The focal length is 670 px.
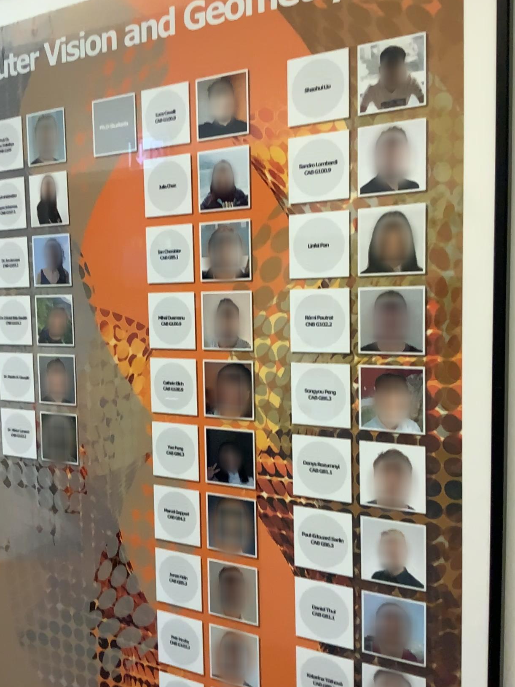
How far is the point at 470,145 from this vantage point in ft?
2.28

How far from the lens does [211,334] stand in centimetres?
87

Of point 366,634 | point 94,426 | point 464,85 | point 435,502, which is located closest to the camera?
point 464,85

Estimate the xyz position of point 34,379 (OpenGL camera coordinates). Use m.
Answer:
(-0.34, -0.05, -1.02)

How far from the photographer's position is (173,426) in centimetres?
90

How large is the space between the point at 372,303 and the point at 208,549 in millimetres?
394

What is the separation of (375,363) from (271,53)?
38 cm

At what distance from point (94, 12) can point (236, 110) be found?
279 mm

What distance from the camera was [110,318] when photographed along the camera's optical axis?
94cm

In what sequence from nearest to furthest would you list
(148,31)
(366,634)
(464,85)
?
(464,85), (366,634), (148,31)

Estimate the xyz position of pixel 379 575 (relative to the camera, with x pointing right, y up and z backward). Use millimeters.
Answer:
(140, -267, -784)

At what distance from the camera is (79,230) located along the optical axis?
957 mm

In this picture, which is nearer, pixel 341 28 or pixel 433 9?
pixel 433 9

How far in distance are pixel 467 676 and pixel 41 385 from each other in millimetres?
690

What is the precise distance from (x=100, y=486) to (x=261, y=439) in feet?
0.93

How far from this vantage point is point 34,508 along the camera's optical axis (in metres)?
1.04

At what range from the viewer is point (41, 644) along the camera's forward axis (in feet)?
3.49

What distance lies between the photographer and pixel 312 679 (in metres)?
0.84

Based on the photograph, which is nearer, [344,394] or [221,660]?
[344,394]

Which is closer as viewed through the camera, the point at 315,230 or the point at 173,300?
the point at 315,230

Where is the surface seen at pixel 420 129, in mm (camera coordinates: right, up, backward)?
(174, 229, -723)

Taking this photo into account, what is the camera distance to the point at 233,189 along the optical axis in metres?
0.83

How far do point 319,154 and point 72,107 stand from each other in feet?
1.29
